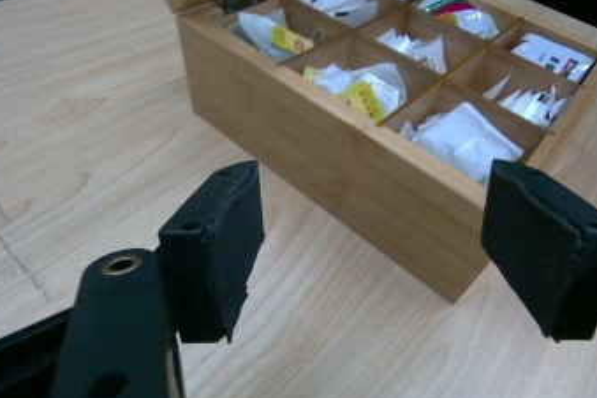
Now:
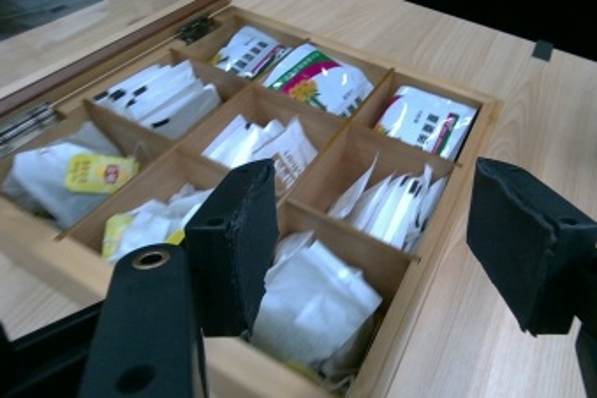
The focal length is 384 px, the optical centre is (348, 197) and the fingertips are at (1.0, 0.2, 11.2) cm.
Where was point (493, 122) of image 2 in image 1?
out of view
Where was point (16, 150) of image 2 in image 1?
[235, 11]
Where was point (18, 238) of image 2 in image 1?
[249, 59]
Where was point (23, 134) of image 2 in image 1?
[236, 4]
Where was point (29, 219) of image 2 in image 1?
[255, 50]
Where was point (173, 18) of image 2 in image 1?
out of view
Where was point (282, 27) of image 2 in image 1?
out of view
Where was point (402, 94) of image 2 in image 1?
[528, 39]
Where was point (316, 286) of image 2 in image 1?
[473, 130]
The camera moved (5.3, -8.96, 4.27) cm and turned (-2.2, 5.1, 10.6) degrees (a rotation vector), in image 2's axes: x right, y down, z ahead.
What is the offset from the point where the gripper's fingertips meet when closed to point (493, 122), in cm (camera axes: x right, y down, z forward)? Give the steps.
In image 1: out of view, so can't triangulate
Estimated depth ≈ 24.4 cm
Right of the camera = (x - centre x) × depth / focal length = (493 - 348) × 24.4 / 384 = 9.2 cm
Down from the camera = (y - centre y) × depth / focal length = (122 - 197) × 24.4 / 384 = -4.8 cm
Offset = (right, down, depth) - fingertips = (9.2, -4.8, 24.4) - (1.0, 0.2, 11.2) = (8.2, -5.0, 13.2) cm
Would closing now pinch that exact spot? no
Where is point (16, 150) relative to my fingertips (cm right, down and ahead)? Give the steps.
In image 1: (235, 11)
Lens distortion: small
With the camera's turn undone = (235, 11) rotated by (2.2, -5.1, -10.6) degrees = (158, 14)
Shift in x = 158 - 16 = 142 px
Pixels from centre = 158 - 348 = -190 px
Depth = (focal length × move right - pixels from centre × move ahead) / shift = (384 × 5.3 - (-190) × 4.27) / 142 = (2035.2 - (-811.3)) / 142 = 2846.5 / 142 = 20.0 cm
Right of the camera ≈ -17.5 cm
Down from the camera ≈ -2.5 cm
Offset = (right, down, depth) - fingertips = (-17.5, -2.5, 20.0) - (1.0, 0.2, 11.2) = (-18.5, -2.7, 8.8) cm
Would closing now pinch that exact spot? no
